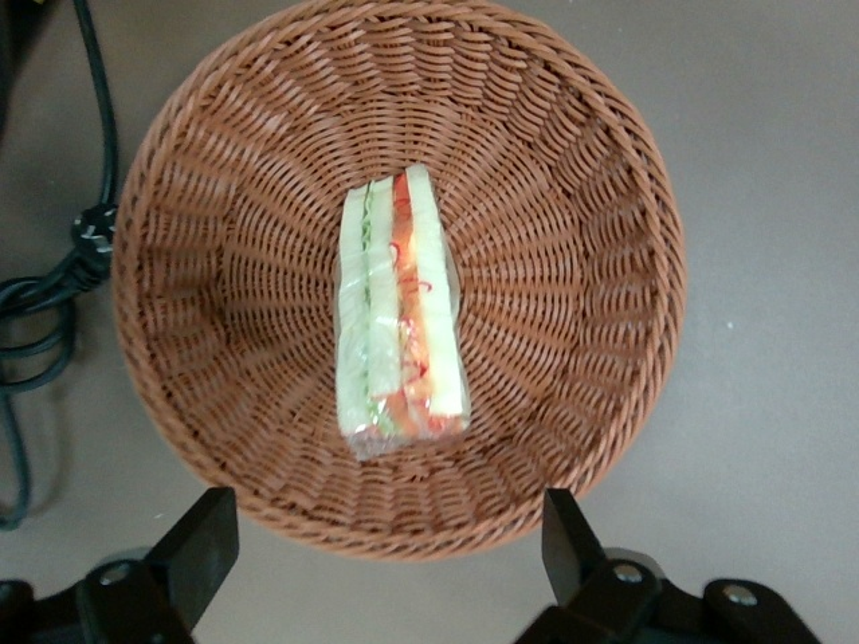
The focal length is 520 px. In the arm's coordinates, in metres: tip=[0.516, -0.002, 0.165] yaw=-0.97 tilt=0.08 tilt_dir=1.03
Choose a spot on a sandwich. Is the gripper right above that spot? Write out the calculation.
Sandwich: at (397, 311)
Spot straight below the gripper: (405, 453)
Gap right in the picture ≈ -0.003 m
Gap up in the picture ≈ 0.054 m
Picture right, in the arm's axes = (cos(yaw), sin(yaw)) = (cos(-0.97), sin(-0.97)) = (0.565, -0.825)
Picture up, in the arm's axes = (-sin(yaw), cos(yaw)) = (0.825, 0.565)
Move = gap right × picture right + gap up × picture up = -0.003 × (0.565, -0.825) + 0.054 × (0.825, 0.565) = (0.043, 0.033) m
Target = tip + move = (0.516, -0.002) + (0.043, 0.033) = (0.559, 0.031) m
Distance to move = √(0.043² + 0.033²) = 0.054 m
Lined up (within 0.02 m)? 0.054 ≥ 0.02, so no
